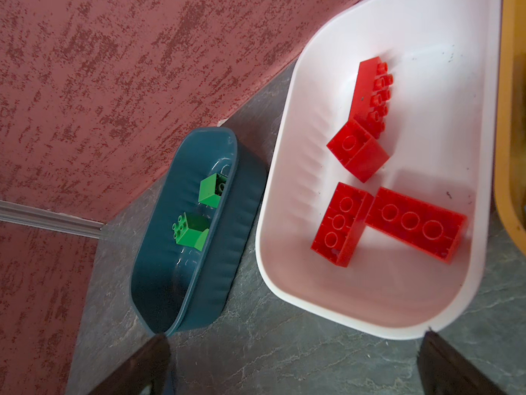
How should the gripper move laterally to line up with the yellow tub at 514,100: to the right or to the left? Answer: right
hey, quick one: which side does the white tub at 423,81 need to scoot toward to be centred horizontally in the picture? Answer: left
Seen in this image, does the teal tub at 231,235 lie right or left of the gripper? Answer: left
